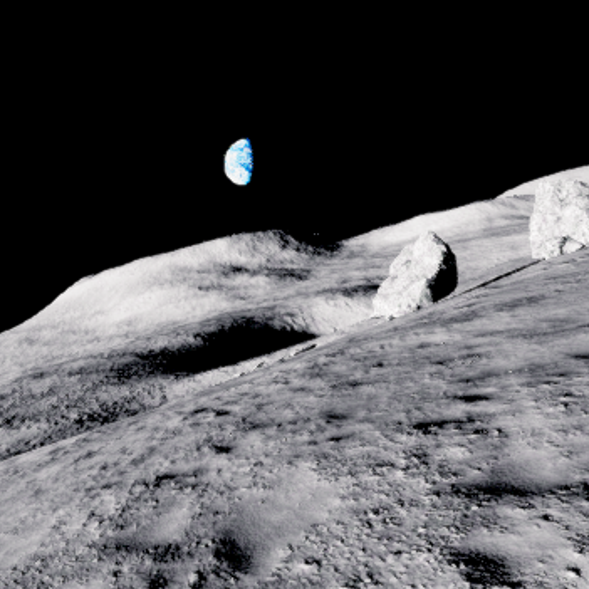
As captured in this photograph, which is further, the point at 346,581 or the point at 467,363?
the point at 467,363

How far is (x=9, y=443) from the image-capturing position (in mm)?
65796

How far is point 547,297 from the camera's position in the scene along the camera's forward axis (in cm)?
1492

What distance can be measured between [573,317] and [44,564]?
1056 centimetres

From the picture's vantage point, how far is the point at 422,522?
4.73 meters

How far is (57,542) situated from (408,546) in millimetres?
4786

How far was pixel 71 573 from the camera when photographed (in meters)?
5.88

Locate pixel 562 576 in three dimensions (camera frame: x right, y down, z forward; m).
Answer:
(1.73, 1.82, 3.53)

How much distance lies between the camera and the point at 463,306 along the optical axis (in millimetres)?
20351

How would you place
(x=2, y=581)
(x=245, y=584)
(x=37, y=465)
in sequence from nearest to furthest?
(x=245, y=584)
(x=2, y=581)
(x=37, y=465)

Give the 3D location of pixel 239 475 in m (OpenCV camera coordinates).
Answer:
(-0.76, 2.48, 7.45)

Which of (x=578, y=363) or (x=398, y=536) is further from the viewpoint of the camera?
(x=578, y=363)

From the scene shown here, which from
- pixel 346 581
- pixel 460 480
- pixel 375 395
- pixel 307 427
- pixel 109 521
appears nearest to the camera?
pixel 346 581

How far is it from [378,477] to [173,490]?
3218 millimetres

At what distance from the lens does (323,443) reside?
25.3 ft

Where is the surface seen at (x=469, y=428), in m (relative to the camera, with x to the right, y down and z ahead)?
(2.11, 1.63, 6.56)

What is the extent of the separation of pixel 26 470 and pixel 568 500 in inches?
594

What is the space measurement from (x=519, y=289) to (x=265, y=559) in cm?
1707

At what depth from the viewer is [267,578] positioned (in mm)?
4599

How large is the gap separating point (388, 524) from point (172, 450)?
21.0ft

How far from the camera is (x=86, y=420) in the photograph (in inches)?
2779

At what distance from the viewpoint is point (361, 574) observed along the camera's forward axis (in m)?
4.24

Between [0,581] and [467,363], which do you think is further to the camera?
[467,363]
